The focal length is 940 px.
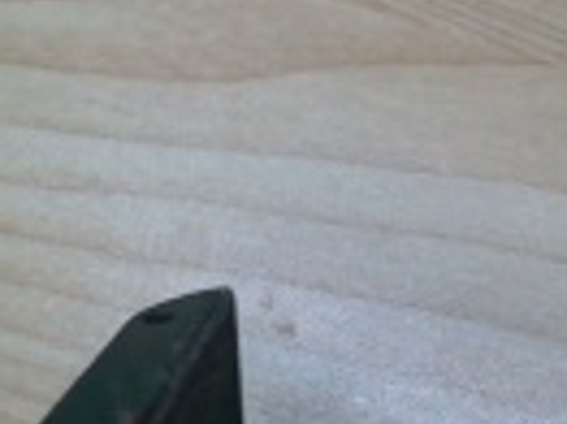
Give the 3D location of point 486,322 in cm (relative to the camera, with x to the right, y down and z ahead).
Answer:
(2.6, 1.4, 11.5)

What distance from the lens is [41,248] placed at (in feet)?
0.429

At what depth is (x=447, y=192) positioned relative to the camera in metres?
0.127

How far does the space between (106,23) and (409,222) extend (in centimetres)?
5.9

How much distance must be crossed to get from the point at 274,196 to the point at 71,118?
3.3cm

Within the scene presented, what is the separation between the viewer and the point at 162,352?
83 mm

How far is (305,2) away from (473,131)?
0.036 metres

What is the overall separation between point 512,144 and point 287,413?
50mm

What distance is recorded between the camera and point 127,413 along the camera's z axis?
0.237 feet

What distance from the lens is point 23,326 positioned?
12.4 cm

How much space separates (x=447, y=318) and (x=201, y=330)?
4.1cm

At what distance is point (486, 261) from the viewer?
4.74 inches

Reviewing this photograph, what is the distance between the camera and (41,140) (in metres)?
0.141

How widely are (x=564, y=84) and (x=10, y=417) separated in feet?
0.286

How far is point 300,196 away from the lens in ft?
0.427

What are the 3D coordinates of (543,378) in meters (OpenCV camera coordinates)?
(0.032, 0.020, 0.110)

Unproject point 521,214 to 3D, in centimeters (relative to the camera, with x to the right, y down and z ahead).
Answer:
(3.2, 0.0, 12.4)

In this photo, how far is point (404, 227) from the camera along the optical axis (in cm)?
12.5
